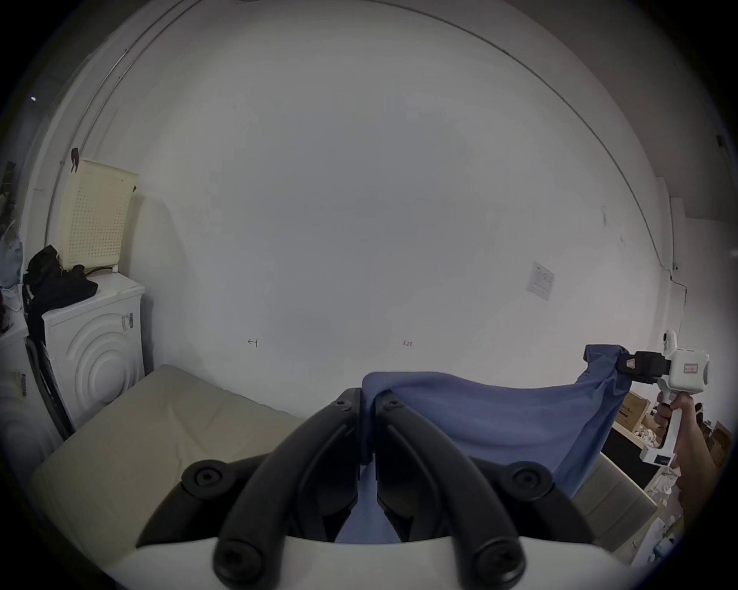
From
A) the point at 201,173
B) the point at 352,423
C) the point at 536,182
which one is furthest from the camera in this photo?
the point at 536,182

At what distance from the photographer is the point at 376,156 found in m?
0.778

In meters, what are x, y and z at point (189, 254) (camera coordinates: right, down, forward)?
(-0.798, -0.185, 0.743)

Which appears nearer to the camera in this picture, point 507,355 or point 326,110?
point 326,110

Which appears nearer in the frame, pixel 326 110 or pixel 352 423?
pixel 352 423

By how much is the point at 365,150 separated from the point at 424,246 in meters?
0.470

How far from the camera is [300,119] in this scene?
70.7 centimetres

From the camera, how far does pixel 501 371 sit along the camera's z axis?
1.023 meters

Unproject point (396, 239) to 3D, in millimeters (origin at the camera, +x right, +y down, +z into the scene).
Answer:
(107, -225, 843)

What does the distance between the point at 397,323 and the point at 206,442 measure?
2.867 ft

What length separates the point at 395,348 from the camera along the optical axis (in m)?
0.915

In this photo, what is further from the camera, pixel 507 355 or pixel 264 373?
pixel 507 355

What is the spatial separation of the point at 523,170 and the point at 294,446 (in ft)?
4.538

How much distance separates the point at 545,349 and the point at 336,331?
1266 mm

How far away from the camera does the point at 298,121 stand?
0.708 meters

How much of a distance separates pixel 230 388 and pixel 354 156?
3.893 feet

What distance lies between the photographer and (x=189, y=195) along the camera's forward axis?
69.7 centimetres

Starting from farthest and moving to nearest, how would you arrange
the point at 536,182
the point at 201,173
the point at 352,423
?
the point at 536,182 > the point at 201,173 > the point at 352,423

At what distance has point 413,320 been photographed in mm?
905

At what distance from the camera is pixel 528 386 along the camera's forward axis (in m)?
1.085

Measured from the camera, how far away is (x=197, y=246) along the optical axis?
0.744m

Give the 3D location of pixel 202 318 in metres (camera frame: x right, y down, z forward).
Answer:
(-0.749, 0.101, 0.794)

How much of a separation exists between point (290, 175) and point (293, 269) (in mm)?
385
